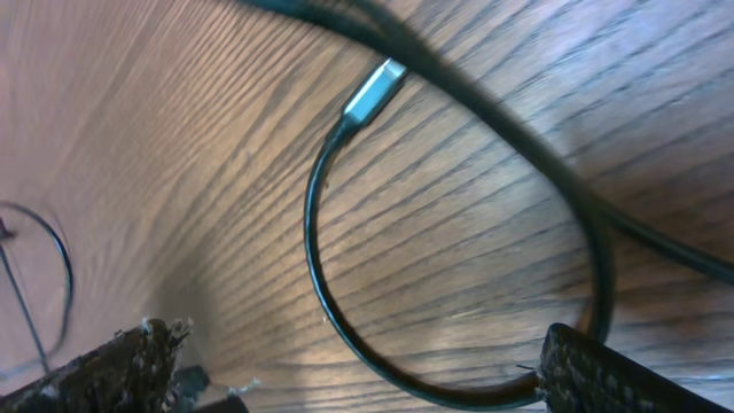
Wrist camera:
What's the lateral misalignment of the silver plug seen at (x=373, y=93) relative to the jaws (mm)? Tell me briefly.
Should be 3 mm to the right.

how about the silver plug seen at (x=373, y=93), up or down from the gripper axis in the gripper cam? Tell me briefly.
In the picture, up.

